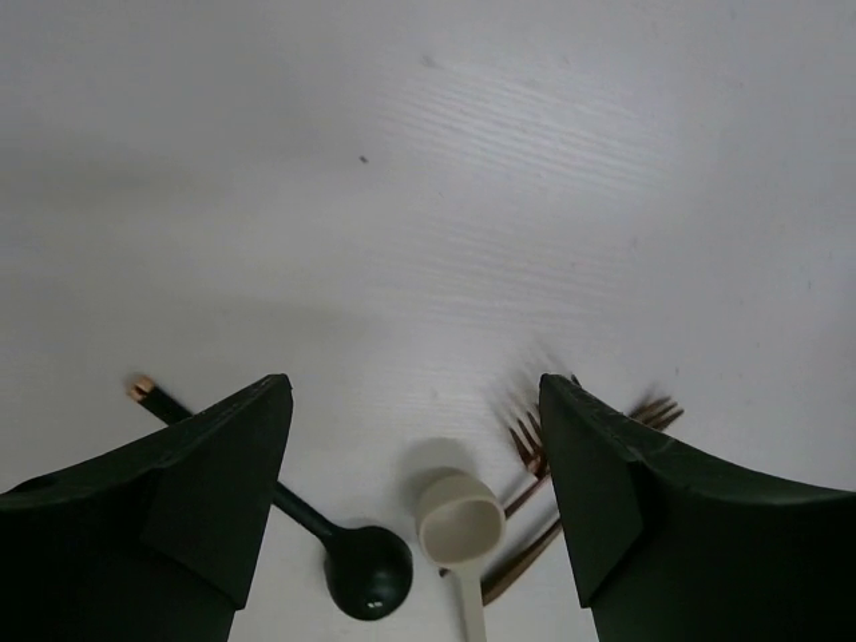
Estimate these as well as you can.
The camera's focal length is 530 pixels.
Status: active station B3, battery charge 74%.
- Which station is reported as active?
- The active station is B3.
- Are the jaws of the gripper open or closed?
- Open
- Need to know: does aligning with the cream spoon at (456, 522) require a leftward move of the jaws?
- no
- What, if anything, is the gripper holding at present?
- The gripper does not appear to be holding anything.
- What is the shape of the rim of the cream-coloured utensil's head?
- Roughly circular
